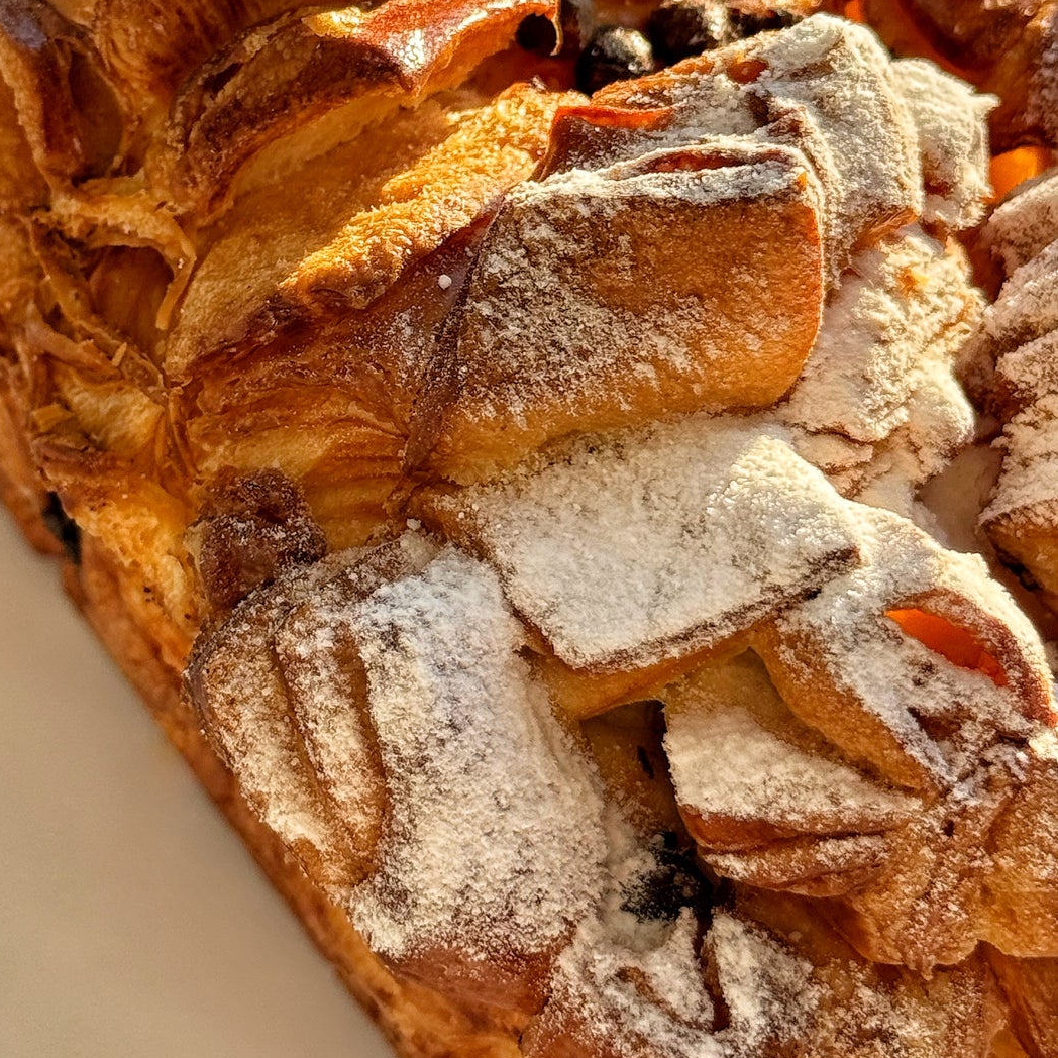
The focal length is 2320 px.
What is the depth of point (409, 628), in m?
0.192
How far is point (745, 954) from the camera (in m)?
0.186
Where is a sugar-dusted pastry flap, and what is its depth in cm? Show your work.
Position in the image: (633, 299)
Edge pixels: (438, 420), (819, 202)
Span in the image = √((819 − 438)² + (420 − 202)²) = 439 px
Physical span ≈ 3.7 cm
Distance from the camera = focal length × physical span ÷ span in the image = 2320 × 3.7 ÷ 439 = 19.6 cm
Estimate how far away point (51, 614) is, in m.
0.268
